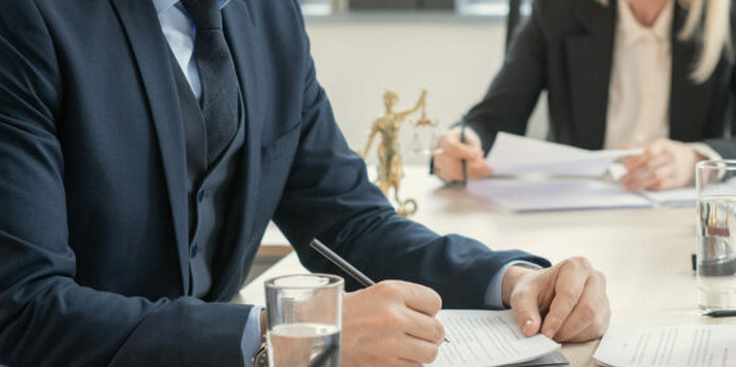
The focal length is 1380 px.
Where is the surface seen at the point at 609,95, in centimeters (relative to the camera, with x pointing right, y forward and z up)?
(68, 387, 25)

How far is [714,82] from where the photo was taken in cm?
366

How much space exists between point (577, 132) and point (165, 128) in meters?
2.16

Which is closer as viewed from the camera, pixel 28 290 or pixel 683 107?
pixel 28 290

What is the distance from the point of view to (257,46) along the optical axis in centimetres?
215

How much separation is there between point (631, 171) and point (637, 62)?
1.07 m

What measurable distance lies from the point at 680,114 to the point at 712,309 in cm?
190

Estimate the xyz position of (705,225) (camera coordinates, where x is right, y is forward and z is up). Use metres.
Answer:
(0.46, 1.87, -0.06)

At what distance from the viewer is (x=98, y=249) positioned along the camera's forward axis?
189cm

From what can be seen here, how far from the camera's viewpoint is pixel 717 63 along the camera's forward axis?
12.0 feet

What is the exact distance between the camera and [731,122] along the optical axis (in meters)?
3.77

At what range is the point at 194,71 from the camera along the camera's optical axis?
6.67 feet

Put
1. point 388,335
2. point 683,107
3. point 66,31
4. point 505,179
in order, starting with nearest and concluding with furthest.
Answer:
point 388,335
point 66,31
point 505,179
point 683,107

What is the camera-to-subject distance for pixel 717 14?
364 centimetres

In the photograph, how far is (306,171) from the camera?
228cm

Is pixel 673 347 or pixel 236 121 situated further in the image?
pixel 236 121

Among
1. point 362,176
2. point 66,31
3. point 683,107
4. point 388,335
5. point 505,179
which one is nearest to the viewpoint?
point 388,335

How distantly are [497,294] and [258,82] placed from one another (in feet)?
1.70

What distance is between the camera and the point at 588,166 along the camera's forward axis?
3013 millimetres

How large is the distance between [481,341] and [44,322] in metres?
0.52

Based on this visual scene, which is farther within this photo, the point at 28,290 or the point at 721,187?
the point at 721,187

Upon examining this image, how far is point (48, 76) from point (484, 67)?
11.5 feet

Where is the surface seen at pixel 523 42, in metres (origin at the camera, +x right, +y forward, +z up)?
(0.44, 3.86, 0.40)
